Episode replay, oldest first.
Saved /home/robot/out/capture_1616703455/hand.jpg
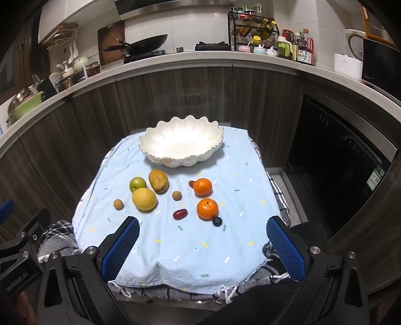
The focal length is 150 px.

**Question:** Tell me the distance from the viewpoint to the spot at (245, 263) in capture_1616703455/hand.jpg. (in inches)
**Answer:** Along the camera's viewing axis, the spot at (245, 263) in capture_1616703455/hand.jpg is 9.6 inches out.

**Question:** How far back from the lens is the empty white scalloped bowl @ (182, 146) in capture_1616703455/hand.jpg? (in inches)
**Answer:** The empty white scalloped bowl @ (182, 146) in capture_1616703455/hand.jpg sits 21.3 inches from the camera.

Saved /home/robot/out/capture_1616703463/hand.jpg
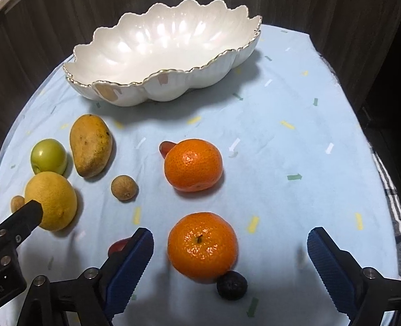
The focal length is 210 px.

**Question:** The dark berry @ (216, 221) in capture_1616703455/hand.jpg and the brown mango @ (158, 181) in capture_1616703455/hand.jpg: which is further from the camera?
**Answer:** Between the dark berry @ (216, 221) in capture_1616703455/hand.jpg and the brown mango @ (158, 181) in capture_1616703455/hand.jpg, the one lying at greater depth is the brown mango.

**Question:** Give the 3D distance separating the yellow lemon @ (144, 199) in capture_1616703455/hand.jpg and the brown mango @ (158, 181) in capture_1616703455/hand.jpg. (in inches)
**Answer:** The real-world distance between the yellow lemon @ (144, 199) in capture_1616703455/hand.jpg and the brown mango @ (158, 181) in capture_1616703455/hand.jpg is approximately 3.0 inches.

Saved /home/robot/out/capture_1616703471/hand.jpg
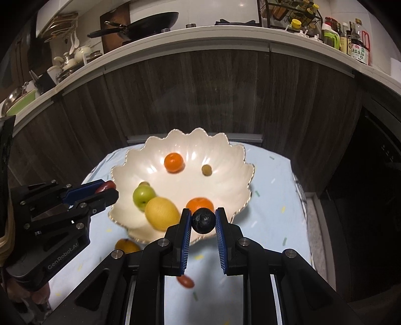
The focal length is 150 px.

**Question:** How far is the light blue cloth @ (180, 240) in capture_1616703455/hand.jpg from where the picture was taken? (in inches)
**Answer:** The camera sees the light blue cloth @ (180, 240) in capture_1616703455/hand.jpg at a depth of 11.3 inches.

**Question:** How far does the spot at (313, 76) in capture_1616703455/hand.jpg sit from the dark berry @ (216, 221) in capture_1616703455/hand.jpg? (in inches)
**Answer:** From the dark berry @ (216, 221) in capture_1616703455/hand.jpg to the spot at (313, 76) in capture_1616703455/hand.jpg it is 30.4 inches.

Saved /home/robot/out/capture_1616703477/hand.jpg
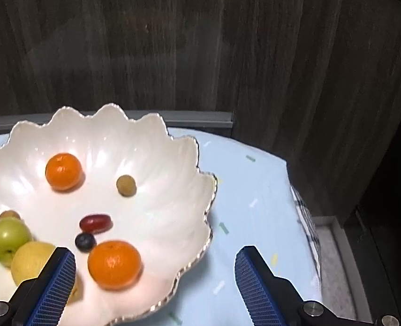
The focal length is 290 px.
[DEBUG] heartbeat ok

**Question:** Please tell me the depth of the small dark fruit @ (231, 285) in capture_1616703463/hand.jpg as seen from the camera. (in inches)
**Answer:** In camera coordinates, the small dark fruit @ (231, 285) in capture_1616703463/hand.jpg has a depth of 4.7 inches.

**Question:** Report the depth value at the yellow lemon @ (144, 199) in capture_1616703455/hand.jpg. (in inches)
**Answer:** Seen from the camera, the yellow lemon @ (144, 199) in capture_1616703455/hand.jpg lies at a depth of 12.7 inches.

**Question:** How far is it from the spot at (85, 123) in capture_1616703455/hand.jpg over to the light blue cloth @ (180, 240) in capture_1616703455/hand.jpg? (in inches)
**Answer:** The straight-line distance between the spot at (85, 123) in capture_1616703455/hand.jpg and the light blue cloth @ (180, 240) in capture_1616703455/hand.jpg is 36.8 inches.

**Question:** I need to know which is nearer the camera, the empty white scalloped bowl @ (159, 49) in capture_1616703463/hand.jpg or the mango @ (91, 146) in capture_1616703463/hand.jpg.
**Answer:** Of the empty white scalloped bowl @ (159, 49) in capture_1616703463/hand.jpg and the mango @ (91, 146) in capture_1616703463/hand.jpg, the lower depth value goes to the mango.

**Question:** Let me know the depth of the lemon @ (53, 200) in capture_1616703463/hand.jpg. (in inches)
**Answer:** The range from the camera to the lemon @ (53, 200) in capture_1616703463/hand.jpg is 5.6 inches.

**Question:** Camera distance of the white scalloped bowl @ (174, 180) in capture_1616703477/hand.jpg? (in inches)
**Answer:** Measured from the camera, the white scalloped bowl @ (174, 180) in capture_1616703477/hand.jpg is 12.1 inches away.

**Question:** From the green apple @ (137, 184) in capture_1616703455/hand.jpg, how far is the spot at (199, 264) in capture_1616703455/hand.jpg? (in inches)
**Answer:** From the green apple @ (137, 184) in capture_1616703455/hand.jpg to the spot at (199, 264) in capture_1616703455/hand.jpg it is 9.5 inches.

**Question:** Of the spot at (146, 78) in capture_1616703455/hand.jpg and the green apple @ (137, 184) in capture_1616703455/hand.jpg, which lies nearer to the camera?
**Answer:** Of the spot at (146, 78) in capture_1616703455/hand.jpg and the green apple @ (137, 184) in capture_1616703455/hand.jpg, the one in front from the camera's view is the green apple @ (137, 184) in capture_1616703455/hand.jpg.

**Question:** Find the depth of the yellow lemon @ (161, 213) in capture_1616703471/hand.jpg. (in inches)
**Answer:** In camera coordinates, the yellow lemon @ (161, 213) in capture_1616703471/hand.jpg has a depth of 9.0 inches.

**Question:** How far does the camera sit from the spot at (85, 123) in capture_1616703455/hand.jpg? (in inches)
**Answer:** The distance from the camera to the spot at (85, 123) in capture_1616703455/hand.jpg is 28.8 inches.

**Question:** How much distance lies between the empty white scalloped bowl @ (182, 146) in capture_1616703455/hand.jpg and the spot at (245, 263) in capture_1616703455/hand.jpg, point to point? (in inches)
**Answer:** Between the empty white scalloped bowl @ (182, 146) in capture_1616703455/hand.jpg and the spot at (245, 263) in capture_1616703455/hand.jpg, the distance is 16.7 inches.

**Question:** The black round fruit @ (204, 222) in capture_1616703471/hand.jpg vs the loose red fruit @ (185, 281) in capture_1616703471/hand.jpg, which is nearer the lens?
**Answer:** Between the black round fruit @ (204, 222) in capture_1616703471/hand.jpg and the loose red fruit @ (185, 281) in capture_1616703471/hand.jpg, the one that comes first in depth is the black round fruit.

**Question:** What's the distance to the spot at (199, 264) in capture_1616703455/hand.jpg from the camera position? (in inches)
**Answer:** Seen from the camera, the spot at (199, 264) in capture_1616703455/hand.jpg lies at a depth of 9.7 inches.

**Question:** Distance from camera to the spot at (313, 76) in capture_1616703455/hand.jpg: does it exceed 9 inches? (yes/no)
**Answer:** yes

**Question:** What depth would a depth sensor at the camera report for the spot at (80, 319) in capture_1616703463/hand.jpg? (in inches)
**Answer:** The distance between the lens and the spot at (80, 319) in capture_1616703463/hand.jpg is 1.8 inches.

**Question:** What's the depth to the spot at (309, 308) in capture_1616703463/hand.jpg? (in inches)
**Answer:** Looking through the camera, the spot at (309, 308) in capture_1616703463/hand.jpg is about 4.2 inches away.

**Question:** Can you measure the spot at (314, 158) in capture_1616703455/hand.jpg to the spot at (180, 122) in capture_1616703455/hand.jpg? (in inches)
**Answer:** Measured in 3D, the distance from the spot at (314, 158) in capture_1616703455/hand.jpg to the spot at (180, 122) in capture_1616703455/hand.jpg is 26.2 inches.

